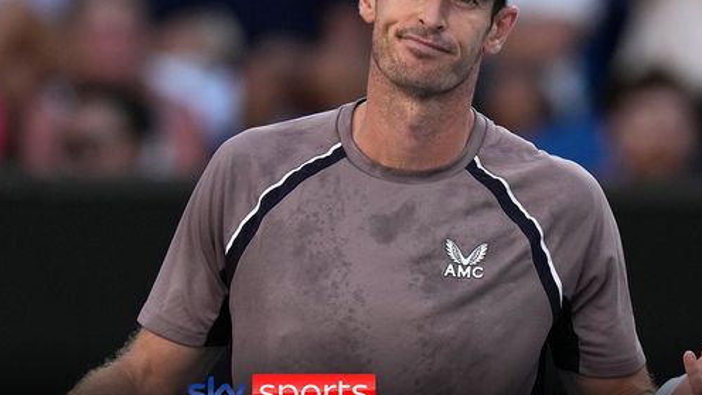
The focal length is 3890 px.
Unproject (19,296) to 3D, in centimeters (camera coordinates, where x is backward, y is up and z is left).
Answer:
(-1282, -33, 109)

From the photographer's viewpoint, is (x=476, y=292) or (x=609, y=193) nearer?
(x=476, y=292)

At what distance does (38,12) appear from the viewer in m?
16.2

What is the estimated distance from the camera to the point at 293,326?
7744 millimetres

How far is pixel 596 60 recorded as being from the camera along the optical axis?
16627 millimetres

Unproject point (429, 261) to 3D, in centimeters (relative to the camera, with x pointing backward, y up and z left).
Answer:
(-776, -13, -16)

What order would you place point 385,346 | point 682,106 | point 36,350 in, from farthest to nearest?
point 682,106 → point 36,350 → point 385,346

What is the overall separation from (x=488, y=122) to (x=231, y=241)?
2.05ft

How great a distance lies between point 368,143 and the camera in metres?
7.90

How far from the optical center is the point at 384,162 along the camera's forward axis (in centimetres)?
787

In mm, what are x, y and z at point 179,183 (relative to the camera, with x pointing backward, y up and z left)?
(-12937, 47, 572)

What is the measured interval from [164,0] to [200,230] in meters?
8.47

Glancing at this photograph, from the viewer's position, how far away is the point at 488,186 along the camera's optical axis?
25.8 feet

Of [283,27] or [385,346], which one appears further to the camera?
[283,27]

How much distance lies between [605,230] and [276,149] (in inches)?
27.3

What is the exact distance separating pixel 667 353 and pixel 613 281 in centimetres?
484

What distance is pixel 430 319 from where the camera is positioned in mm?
7729

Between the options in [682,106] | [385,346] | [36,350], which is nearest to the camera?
[385,346]

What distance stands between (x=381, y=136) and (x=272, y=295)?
0.39m

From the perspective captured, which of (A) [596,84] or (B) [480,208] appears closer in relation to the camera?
(B) [480,208]

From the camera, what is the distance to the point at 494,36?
7.80 meters

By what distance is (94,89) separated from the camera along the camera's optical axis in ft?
49.1

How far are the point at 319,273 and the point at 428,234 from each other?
23 cm
